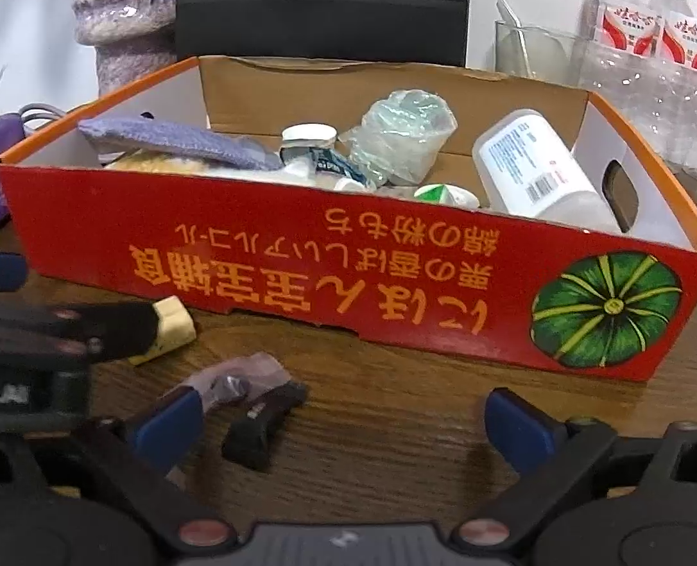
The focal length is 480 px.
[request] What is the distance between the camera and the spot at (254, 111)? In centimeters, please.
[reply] Approximately 38.1 cm
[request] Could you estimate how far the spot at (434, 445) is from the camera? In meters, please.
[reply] Approximately 0.160 m
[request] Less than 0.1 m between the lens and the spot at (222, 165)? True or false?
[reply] False
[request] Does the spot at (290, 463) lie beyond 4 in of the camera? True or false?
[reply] True
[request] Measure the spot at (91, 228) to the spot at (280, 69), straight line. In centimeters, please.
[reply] Approximately 22.6 cm
